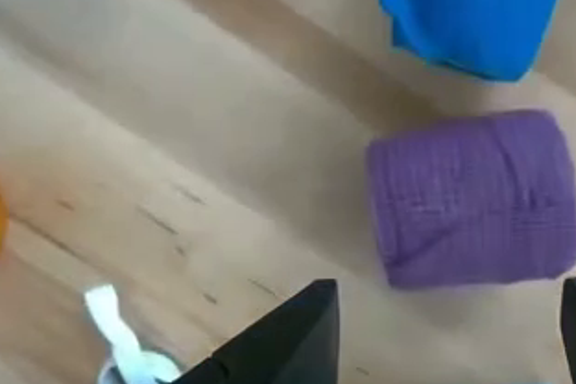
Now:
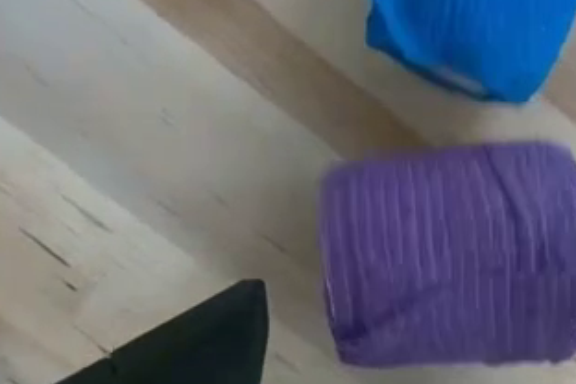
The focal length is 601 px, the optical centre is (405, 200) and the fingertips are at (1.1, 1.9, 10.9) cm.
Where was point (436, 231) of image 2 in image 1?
[454, 184]
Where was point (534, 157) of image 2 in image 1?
[525, 126]
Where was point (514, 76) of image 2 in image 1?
[507, 63]
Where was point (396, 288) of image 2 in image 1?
[427, 229]
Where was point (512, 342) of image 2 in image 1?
[515, 265]
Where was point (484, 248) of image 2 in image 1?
[490, 195]
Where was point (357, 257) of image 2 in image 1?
[396, 206]
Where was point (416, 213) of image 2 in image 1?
[438, 171]
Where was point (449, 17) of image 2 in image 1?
[453, 24]
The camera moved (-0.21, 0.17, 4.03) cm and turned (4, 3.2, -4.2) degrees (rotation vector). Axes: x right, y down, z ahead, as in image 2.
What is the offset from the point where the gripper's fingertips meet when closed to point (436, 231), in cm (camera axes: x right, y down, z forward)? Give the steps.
Match in image 1: (454, 184)
Lens distortion: small
Without the rotation = (454, 184) rotated by (-4, -3.2, 4.2) degrees = (420, 228)
Shift in x = 420 − 436 = -16 px
Pixels from centre = 420 − 405 = 15 px
Depth = (focal length × move right − pixels from centre × move ahead) ÷ shift = (601 × (-0.21) − 15 × 4.03) ÷ (-16) = (-126.21 − 60.45) ÷ (-16) = -186.66 ÷ (-16) = 11.7 cm
Right of the camera = (x − centre x) × depth ÷ focal length = (436 − 405) × 11.7 ÷ 601 = 0.6 cm
Down from the camera = (y − centre y) × depth ÷ focal length = (231 − 200) × 11.7 ÷ 601 = 0.6 cm
Offset = (right, down, depth) − fingertips = (0.6, 0.6, 11.7) − (1.1, 1.9, 10.9) = (-0.5, -1.3, 0.8) cm
Between the fingers? maybe
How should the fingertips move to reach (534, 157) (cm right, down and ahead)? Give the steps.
Match in image 1: (525, 126)
Lens distortion: small
Without the rotation = (525, 126) rotated by (-4, -3.2, 4.2) degrees = (493, 176)
Shift in x = 493 − 534 = -41 px
Pixels from centre = 493 − 405 = 88 px
Depth = (focal length × move right − pixels from centre × move ahead) ÷ shift = (601 × (-0.21) − 88 × 4.03) ÷ (-41) = (-126.21 − 354.64) ÷ (-41) = -480.85 ÷ (-41) = 11.7 cm
Right of the camera = (x − centre x) × depth ÷ focal length = (534 − 405) × 11.7 ÷ 601 = 2.5 cm
Down from the camera = (y − centre y) × depth ÷ focal length = (157 − 200) × 11.7 ÷ 601 = -0.8 cm
Offset = (right, down, depth) − fingertips = (2.5, -0.8, 11.7) − (1.1, 1.9, 10.9) = (1.4, -2.7, 0.8) cm
Between the fingers? no
